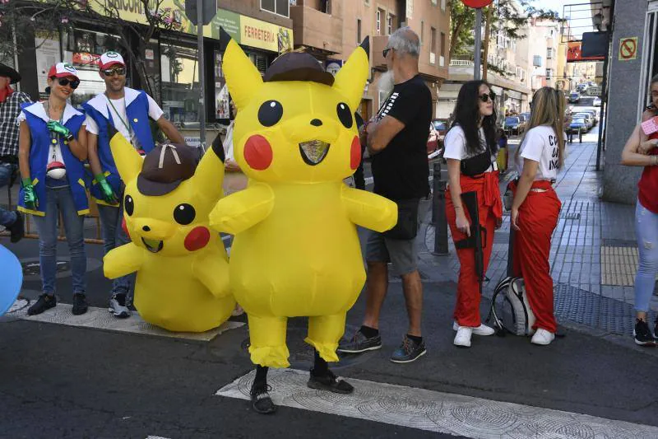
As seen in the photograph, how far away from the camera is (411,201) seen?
4.09 metres

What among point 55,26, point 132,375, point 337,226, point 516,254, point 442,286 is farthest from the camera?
point 55,26

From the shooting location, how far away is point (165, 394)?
12.0 feet

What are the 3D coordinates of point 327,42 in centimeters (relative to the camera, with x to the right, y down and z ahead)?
(-5, -736, 2573)

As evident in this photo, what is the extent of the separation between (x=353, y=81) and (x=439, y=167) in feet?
17.4

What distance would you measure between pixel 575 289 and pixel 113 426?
14.7ft

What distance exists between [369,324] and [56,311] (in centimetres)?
267

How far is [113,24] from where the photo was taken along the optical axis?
42.5 ft

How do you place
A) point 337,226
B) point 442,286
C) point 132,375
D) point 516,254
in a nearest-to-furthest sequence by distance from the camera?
point 337,226 < point 132,375 < point 516,254 < point 442,286

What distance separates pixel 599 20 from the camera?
2819 centimetres

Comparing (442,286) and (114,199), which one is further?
(442,286)

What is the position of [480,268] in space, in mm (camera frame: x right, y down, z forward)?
(1083, 352, 4414)

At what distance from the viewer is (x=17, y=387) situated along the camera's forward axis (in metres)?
3.76

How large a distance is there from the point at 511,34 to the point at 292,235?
131 ft

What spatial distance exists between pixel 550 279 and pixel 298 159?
248 centimetres

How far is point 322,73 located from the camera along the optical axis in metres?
3.24

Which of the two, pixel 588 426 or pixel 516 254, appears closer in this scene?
pixel 588 426

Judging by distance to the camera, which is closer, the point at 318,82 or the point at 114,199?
the point at 318,82

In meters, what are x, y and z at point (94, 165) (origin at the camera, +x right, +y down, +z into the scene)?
(-1.87, -0.43, 4.95)

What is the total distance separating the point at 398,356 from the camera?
4168mm

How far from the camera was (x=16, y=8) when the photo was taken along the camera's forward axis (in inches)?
444

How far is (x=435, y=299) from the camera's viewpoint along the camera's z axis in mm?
5719

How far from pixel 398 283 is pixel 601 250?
299 cm
